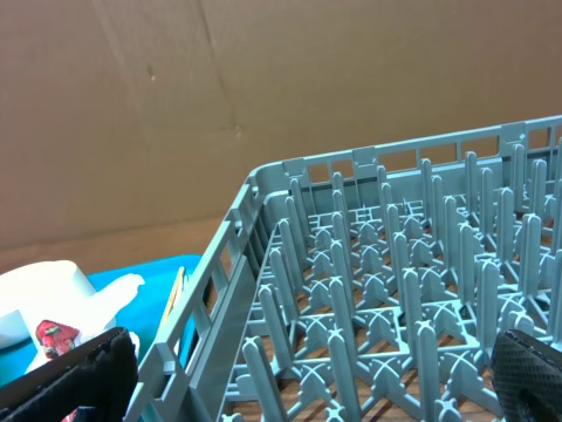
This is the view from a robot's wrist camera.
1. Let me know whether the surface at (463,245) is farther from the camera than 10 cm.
Yep
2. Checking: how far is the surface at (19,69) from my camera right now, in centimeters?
60.0 cm
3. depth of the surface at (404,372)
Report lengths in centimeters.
25.4 cm
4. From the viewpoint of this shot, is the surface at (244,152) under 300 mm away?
Nope
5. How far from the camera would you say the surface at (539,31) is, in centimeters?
49.2 cm
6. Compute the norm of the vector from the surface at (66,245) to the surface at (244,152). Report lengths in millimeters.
373 mm
